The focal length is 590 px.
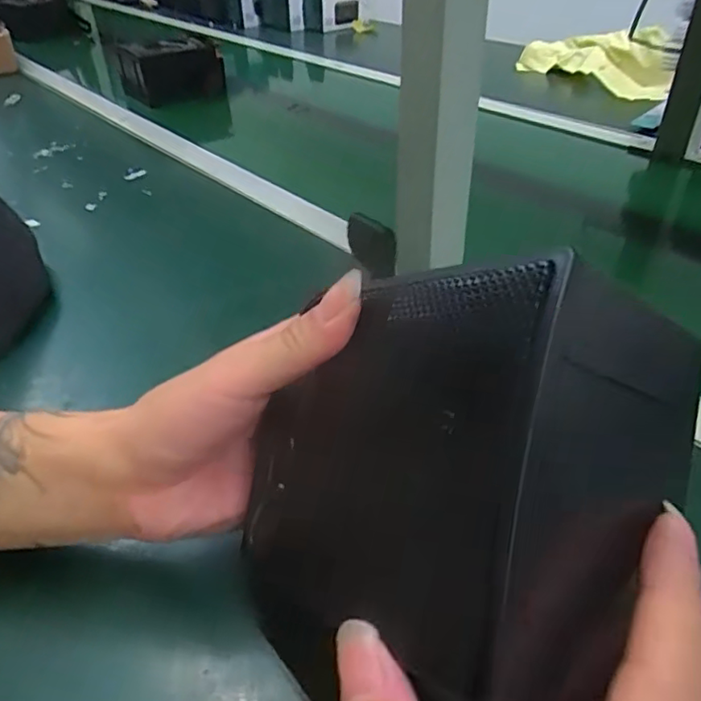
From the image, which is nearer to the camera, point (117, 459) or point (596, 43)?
point (117, 459)

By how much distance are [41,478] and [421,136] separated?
3.541ft

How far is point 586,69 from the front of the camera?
1026 mm

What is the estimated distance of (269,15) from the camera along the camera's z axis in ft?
4.62

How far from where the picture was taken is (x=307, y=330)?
0.733 ft

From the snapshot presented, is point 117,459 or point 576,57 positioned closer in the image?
point 117,459

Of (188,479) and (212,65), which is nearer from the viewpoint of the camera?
(188,479)

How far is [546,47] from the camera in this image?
1.07m

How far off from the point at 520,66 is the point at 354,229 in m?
1.06

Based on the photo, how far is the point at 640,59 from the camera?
919 millimetres

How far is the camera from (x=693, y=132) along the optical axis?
70.9cm

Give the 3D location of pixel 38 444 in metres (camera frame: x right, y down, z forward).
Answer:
(-0.133, 0.040, 0.251)

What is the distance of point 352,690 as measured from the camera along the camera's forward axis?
0.499 feet

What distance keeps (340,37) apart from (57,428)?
134.6 cm

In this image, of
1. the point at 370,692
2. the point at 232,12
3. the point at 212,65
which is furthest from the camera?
the point at 232,12

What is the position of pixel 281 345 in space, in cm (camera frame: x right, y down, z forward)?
(-2.7, -0.2, 22.6)

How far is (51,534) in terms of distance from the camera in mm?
256

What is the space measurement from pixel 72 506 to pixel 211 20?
1.49m

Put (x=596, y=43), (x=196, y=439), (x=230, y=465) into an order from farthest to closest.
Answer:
1. (x=596, y=43)
2. (x=230, y=465)
3. (x=196, y=439)

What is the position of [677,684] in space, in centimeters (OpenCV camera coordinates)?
(7.5, 7.7, 13.6)

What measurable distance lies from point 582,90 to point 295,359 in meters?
0.97

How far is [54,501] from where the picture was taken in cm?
24.7

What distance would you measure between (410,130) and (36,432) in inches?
42.50
